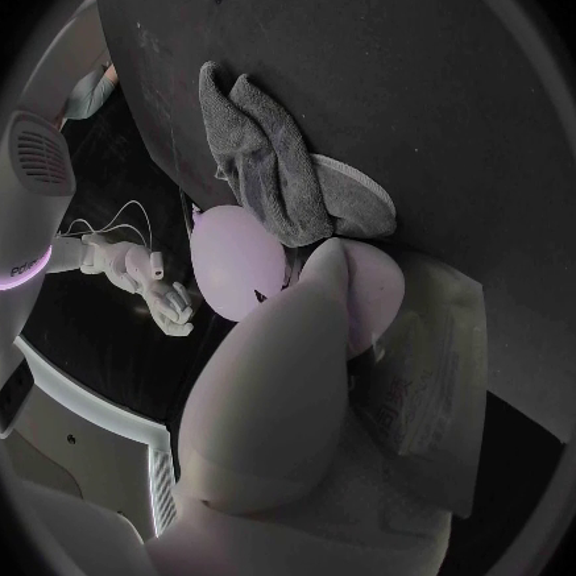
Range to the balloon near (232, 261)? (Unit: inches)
10 in
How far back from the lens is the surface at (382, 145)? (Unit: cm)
9 cm
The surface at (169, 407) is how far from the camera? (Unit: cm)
136 cm
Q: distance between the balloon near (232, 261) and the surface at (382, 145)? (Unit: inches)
8 in
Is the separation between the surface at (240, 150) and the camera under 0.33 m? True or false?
True
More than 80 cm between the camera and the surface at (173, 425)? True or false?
True
